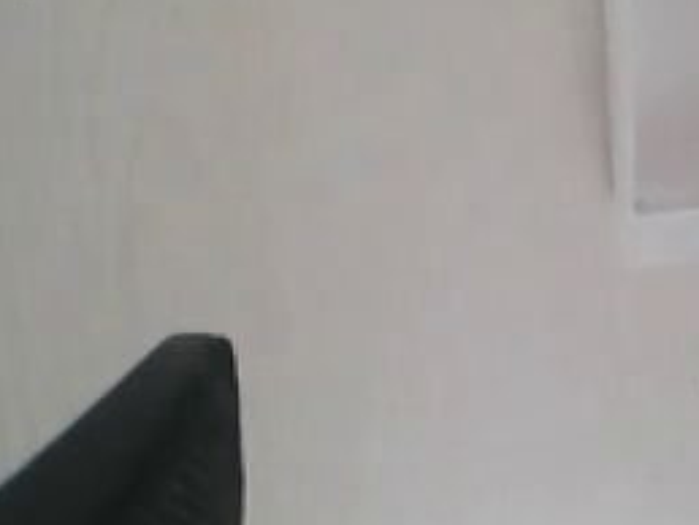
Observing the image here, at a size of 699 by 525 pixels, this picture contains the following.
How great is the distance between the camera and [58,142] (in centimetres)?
23.5

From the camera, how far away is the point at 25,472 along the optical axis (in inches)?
3.83

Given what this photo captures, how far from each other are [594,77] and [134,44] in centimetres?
7.8

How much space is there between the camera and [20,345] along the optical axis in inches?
10.02

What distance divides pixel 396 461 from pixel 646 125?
0.082 meters

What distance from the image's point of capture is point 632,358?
9.91 inches

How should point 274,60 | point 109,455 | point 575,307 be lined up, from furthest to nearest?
1. point 575,307
2. point 274,60
3. point 109,455

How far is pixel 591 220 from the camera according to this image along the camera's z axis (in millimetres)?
238

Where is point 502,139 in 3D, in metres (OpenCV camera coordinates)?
(0.026, -0.021, 0.231)

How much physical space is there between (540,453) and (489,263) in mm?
42

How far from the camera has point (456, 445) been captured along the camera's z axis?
0.859 ft

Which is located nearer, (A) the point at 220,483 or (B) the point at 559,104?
(A) the point at 220,483

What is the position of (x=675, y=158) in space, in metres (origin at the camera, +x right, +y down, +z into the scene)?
(0.057, -0.018, 0.231)

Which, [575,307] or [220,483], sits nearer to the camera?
[220,483]

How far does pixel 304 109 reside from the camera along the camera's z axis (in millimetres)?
230

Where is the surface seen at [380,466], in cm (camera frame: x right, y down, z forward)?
(0.6, 3.8, 26.5)

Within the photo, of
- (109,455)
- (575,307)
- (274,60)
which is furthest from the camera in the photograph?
(575,307)

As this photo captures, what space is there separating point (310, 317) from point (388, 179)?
31 millimetres

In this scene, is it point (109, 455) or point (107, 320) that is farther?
point (107, 320)

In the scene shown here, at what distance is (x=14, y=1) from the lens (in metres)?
0.223

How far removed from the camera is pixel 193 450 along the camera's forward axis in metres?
0.107

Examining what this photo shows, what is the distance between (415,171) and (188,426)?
0.444 feet

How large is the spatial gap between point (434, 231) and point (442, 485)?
5.5 cm
